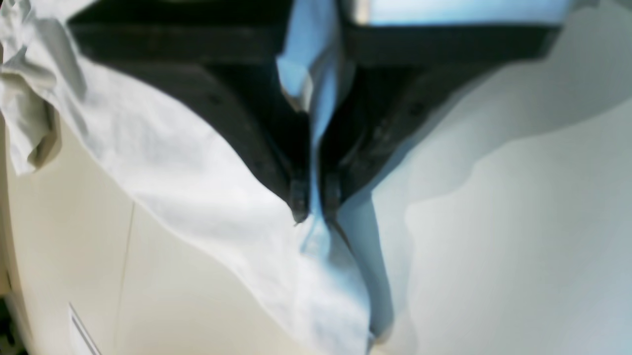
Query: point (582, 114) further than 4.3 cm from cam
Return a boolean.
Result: True
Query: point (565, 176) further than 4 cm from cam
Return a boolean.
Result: True
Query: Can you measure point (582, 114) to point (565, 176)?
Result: Approx. 0.017 m.
